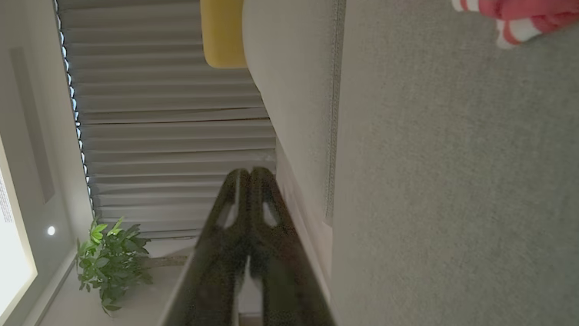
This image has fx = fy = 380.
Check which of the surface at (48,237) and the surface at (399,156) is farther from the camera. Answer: The surface at (48,237).
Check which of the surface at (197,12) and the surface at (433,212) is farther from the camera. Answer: The surface at (197,12).
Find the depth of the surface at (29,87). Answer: 314 centimetres.
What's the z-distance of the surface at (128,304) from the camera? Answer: 318 centimetres.
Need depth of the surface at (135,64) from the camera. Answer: 339 centimetres.
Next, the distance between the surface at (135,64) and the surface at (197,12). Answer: 76 centimetres.
